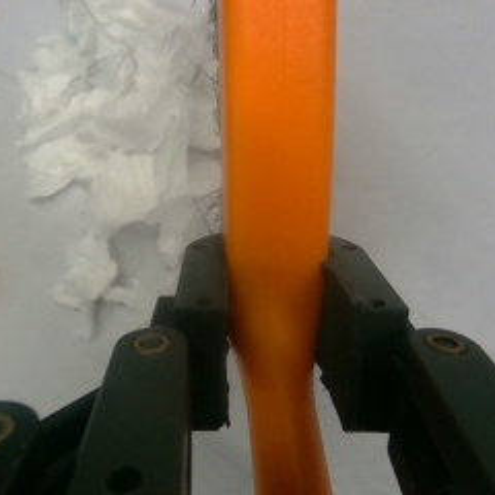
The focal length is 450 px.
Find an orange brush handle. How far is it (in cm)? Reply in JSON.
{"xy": [277, 31], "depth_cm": 8.2}
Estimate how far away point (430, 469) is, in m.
0.06
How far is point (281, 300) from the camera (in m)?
0.09
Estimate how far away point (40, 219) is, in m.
0.22
